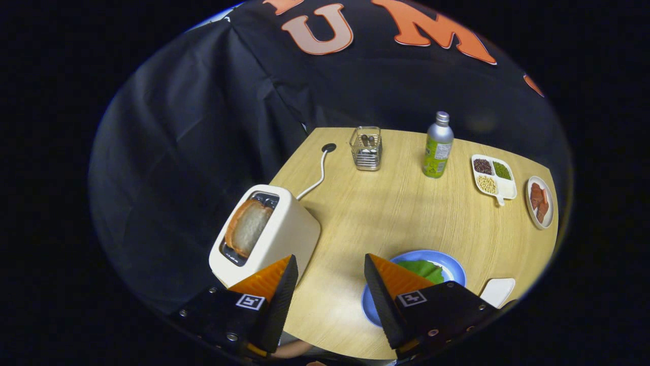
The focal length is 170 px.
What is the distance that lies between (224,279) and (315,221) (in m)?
0.239

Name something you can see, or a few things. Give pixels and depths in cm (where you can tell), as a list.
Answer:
- wire basket (365, 148)
- white tray (498, 292)
- wooden table (385, 214): 37.6 cm
- blue plate (454, 267): 21.7 cm
- metal bottle (439, 145): 29.6 cm
- cream toaster (276, 238): 23.6 cm

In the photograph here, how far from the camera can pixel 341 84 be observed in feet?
2.028

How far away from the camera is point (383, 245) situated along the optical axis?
1.086 feet

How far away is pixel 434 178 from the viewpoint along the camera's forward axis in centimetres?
38.2

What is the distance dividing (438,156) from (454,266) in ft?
0.903

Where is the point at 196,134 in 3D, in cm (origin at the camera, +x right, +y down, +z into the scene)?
(-63.9, -30.4, 56.7)

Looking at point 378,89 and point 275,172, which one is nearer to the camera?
point 378,89

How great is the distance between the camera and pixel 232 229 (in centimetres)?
21.2

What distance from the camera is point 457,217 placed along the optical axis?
0.300 meters

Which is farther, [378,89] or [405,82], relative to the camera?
[378,89]

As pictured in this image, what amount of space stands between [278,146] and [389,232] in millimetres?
848

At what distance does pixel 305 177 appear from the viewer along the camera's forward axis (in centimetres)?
54.4

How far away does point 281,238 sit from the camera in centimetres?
24.6

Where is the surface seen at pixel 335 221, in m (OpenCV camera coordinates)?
(0.016, 0.091, 0.405)

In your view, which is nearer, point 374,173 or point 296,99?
point 374,173

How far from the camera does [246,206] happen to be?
0.755ft

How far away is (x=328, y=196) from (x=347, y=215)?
0.089m
